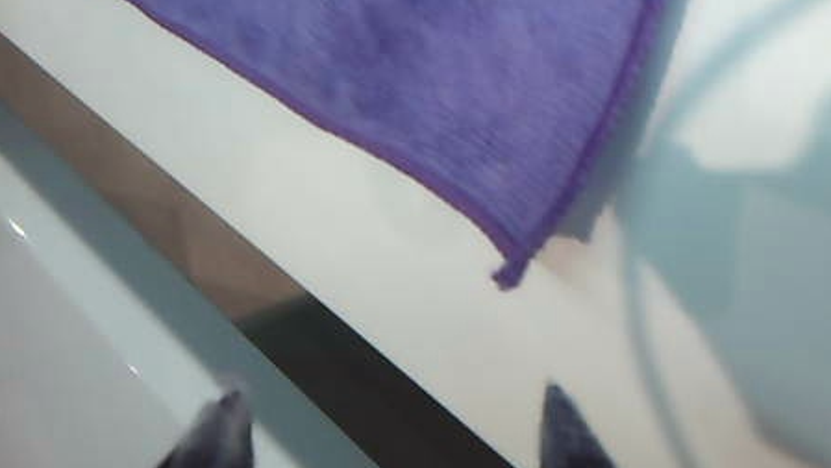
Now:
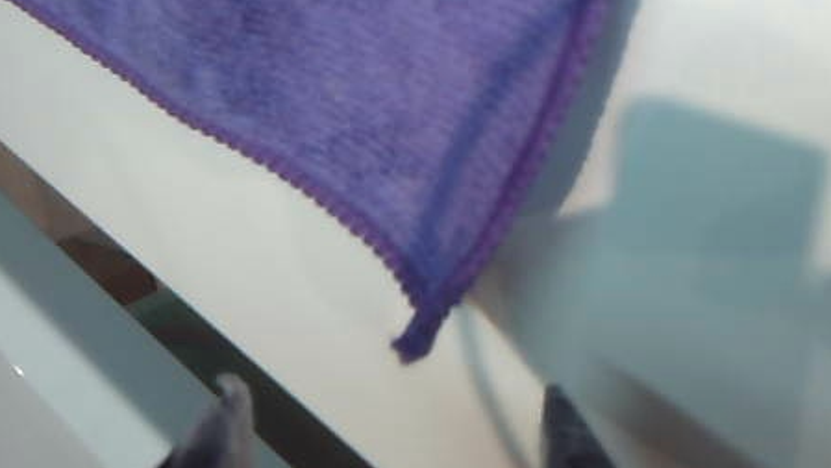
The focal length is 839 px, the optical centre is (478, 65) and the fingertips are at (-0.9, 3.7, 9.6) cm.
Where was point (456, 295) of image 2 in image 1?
[542, 239]
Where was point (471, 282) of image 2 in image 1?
[553, 228]
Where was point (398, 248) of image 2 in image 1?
[492, 217]
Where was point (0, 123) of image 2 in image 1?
[150, 139]
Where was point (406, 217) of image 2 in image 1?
[499, 193]
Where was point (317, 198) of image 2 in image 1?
[426, 183]
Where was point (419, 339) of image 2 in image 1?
[512, 273]
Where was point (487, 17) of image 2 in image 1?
[568, 36]
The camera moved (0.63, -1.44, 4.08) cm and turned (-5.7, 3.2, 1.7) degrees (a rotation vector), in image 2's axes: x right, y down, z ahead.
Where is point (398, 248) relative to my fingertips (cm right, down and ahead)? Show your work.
Same point in image 1: (492, 217)
Lens distortion: small
Without the rotation = (492, 217) rotated by (5.7, -3.2, -1.7) degrees = (448, 132)
Parallax in y = 132 - 248 = -116 px
Pixels from centre = 132 - 65 = 67 px
Depth = (focal length * move down - pixels from centre * move ahead) / parallax = (839 * (-1.44) - 67 * 4.08) / (-116) = (-1208.16 - 273.36) / (-116) = -1481.52 / (-116) = 12.8 cm
Right of the camera = (x - centre x) * depth / focal length = (398 - 478) * 12.8 / 839 = -1.2 cm
Down from the camera = (y - centre y) * depth / focal length = (248 - 65) * 12.8 / 839 = 2.8 cm
Offset = (right, down, depth) - fingertips = (-1.2, 2.8, 12.8) - (-0.9, 3.7, 9.6) = (-0.3, -0.9, 3.2) cm
Between the fingers? no
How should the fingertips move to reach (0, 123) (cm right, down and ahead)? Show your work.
Same point in image 1: (150, 139)
Lens distortion: small
Without the rotation = (150, 139) rotated by (5.7, -3.2, -1.7) degrees = (97, 67)
Parallax in x = 97 - 0 = 97 px
Pixels from centre = 97 - 478 = -381 px
Depth = (focal length * move right - pixels from centre * move ahead) / parallax = (839 * 0.63 - (-381) * 4.08) / 97 = (528.57 - (-1554.48)) / 97 = 2083.05 / 97 = 21.5 cm
Right of the camera = (x - centre x) * depth / focal length = (0 - 478) * 21.5 / 839 = -12.2 cm
Down from the camera = (y - centre y) * depth / focal length = (123 - 65) * 21.5 / 839 = 1.5 cm
Offset = (right, down, depth) - fingertips = (-12.2, 1.5, 21.5) - (-0.9, 3.7, 9.6) = (-11.3, -2.2, 11.9) cm
Between the fingers? no
